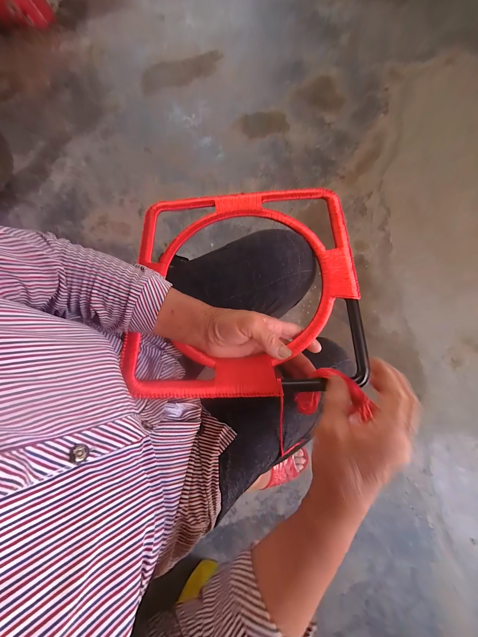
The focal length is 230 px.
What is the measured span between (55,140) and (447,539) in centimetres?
197.6

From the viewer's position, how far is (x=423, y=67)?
116.2 centimetres

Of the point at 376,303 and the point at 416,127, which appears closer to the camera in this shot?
the point at 376,303

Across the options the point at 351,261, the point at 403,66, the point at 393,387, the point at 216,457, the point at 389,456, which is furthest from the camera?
the point at 403,66

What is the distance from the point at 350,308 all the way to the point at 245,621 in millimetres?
338

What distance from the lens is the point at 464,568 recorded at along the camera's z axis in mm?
578

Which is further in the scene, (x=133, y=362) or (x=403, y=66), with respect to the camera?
(x=403, y=66)

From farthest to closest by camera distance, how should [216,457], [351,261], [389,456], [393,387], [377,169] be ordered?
[377,169] → [351,261] → [216,457] → [393,387] → [389,456]

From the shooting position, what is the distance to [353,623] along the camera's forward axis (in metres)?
0.564

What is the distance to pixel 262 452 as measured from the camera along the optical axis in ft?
1.071

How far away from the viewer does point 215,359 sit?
12.20 inches

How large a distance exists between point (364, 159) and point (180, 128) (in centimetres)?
81.2

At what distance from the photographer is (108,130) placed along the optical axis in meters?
1.076

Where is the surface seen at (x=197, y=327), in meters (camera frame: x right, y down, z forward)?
(-0.051, 0.011, 0.283)

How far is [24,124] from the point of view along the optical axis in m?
1.014

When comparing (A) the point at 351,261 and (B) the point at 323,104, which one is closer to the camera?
(A) the point at 351,261

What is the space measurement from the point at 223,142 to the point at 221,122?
0.073 m

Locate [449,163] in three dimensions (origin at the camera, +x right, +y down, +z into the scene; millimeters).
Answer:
(801, -588, 870)

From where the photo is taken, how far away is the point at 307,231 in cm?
36.0

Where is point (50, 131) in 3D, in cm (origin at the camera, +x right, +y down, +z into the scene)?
(-83.8, -83.3, 101.8)

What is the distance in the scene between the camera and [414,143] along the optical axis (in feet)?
3.099

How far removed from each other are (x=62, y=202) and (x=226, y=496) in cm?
115.7

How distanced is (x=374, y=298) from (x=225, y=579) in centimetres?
80.2
